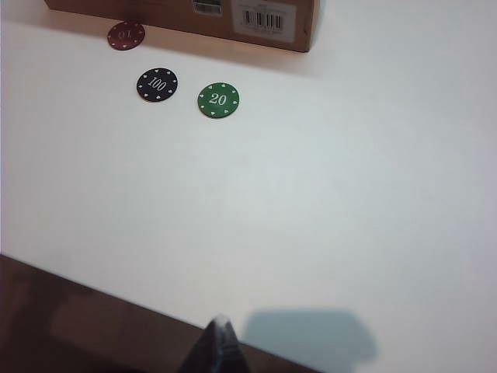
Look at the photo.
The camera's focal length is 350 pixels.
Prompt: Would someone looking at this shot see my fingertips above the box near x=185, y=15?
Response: no

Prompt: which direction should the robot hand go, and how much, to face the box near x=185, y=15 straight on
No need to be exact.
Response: left: 6 cm, then up: 4 cm

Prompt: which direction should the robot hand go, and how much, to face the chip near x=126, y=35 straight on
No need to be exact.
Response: left: 13 cm, then up: 2 cm

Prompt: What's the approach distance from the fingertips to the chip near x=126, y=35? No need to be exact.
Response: approx. 33 cm

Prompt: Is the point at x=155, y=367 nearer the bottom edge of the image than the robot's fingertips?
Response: yes

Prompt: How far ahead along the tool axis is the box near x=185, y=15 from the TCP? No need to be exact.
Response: approx. 32 cm

